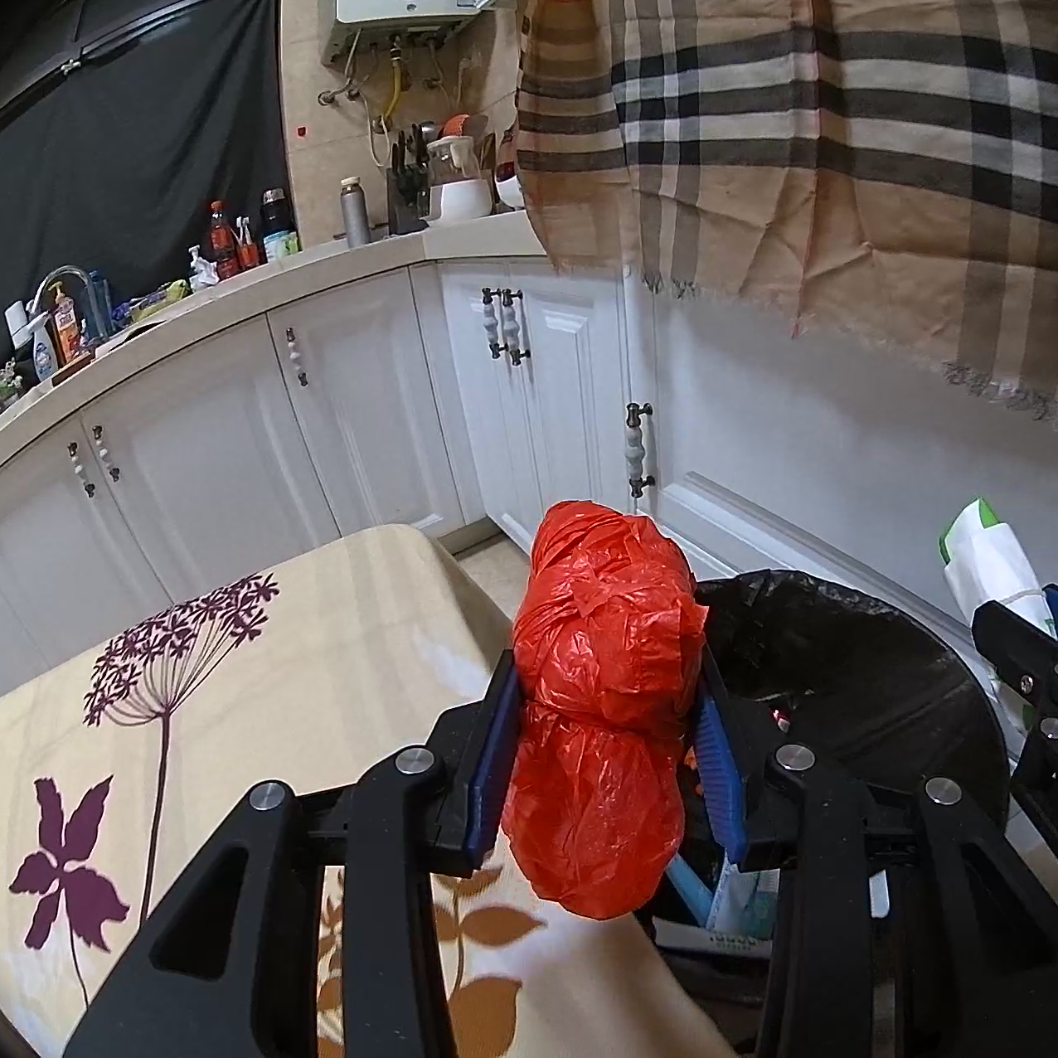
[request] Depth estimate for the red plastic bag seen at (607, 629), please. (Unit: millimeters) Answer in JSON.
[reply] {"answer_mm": 95}
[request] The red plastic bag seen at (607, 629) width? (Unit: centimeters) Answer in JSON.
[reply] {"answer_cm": 3.3}
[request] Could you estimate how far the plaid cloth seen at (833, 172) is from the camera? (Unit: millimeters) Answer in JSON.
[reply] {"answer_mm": 217}
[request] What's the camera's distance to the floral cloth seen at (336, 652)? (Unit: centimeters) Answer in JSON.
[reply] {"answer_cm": 21.5}
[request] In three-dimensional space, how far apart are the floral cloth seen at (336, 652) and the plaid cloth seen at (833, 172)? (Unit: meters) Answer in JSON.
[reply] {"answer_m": 0.374}
